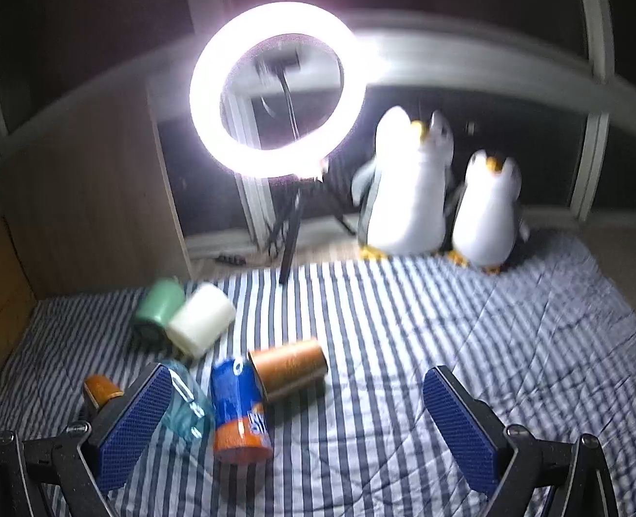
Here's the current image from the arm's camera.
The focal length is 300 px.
Does the copper cup at (290, 367) fall at a range of less than 53 centimetres from the camera? Write 1 for yes and 0 for no.
=> 1
From pixel (203, 28), how far is pixel (65, 393)? Answer in a sentence.
=> The vector from pixel (203, 28) to pixel (65, 393) has a length of 68.1 centimetres.
